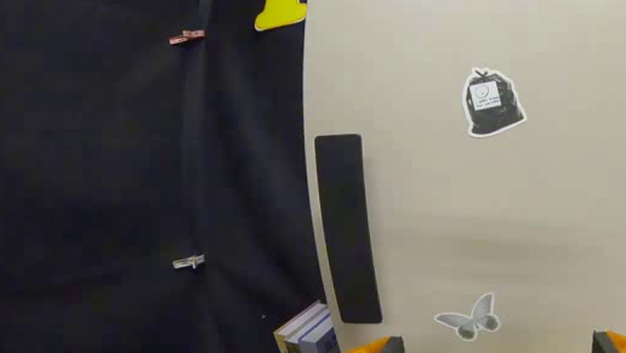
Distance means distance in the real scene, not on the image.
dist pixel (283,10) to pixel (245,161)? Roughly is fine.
0.41 meters.
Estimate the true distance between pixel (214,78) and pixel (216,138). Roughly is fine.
0.17 meters.
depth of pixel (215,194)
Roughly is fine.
1.00 meters.
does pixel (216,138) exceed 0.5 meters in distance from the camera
Yes.
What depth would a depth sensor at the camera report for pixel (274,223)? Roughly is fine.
0.94 meters.
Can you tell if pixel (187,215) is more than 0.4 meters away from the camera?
Yes.
